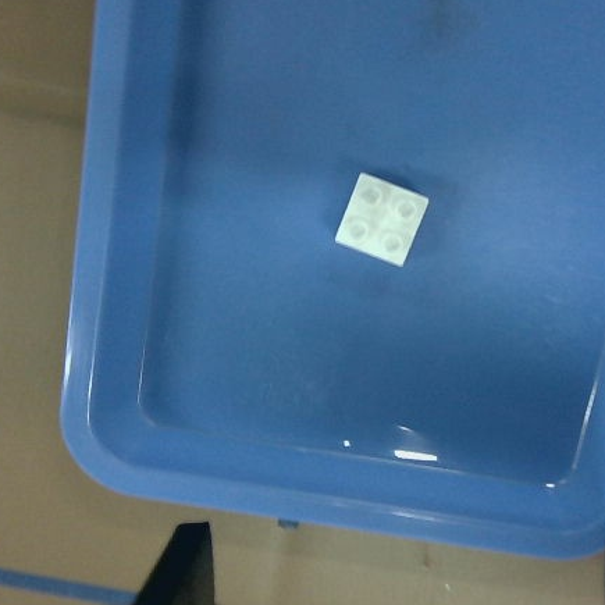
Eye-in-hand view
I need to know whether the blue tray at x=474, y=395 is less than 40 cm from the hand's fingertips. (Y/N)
Y.

